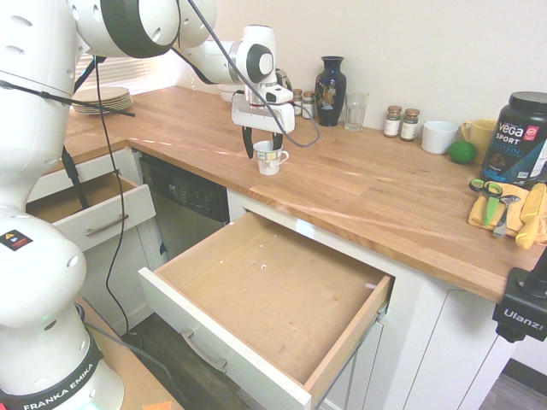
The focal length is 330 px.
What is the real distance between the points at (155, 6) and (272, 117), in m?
0.52
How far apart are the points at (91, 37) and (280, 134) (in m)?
0.56
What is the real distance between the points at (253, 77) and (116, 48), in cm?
39.1
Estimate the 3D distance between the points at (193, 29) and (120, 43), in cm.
18.3
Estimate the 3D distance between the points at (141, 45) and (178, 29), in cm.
5.9
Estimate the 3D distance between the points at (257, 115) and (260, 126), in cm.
3.0
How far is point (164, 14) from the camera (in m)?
0.39
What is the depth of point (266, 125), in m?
0.90
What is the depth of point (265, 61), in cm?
76.5
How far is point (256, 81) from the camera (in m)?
0.78
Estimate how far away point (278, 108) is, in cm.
84.8
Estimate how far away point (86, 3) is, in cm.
37.4
